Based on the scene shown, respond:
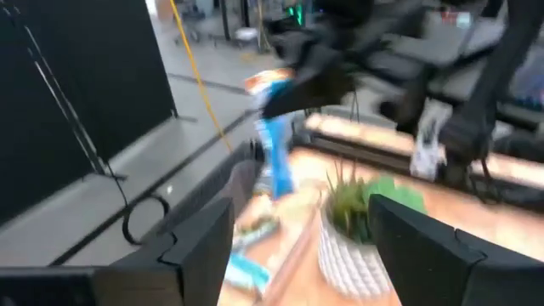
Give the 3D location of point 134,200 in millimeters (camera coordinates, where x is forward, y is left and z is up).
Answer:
(1814, 924, -294)

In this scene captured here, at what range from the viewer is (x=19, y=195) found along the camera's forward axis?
1652 mm

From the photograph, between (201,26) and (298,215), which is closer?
(298,215)

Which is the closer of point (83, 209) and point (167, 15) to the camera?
point (83, 209)

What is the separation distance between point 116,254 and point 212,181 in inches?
35.00

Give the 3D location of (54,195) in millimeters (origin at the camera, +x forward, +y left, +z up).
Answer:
(1839, 1483, -265)

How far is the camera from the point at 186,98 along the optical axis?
10.264ft

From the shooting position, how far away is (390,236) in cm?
8.9

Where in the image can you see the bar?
[276, 161]

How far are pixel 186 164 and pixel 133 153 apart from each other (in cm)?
51.2

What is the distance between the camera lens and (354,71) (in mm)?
233

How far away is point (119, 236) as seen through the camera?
157.2 centimetres

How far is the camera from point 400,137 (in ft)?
2.489

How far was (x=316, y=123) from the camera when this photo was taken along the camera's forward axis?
2.730 feet

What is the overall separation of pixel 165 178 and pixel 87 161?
22.53 inches

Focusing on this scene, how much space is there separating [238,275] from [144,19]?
2340mm

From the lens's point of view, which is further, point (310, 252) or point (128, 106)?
point (128, 106)

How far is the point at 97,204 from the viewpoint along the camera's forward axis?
1784 millimetres
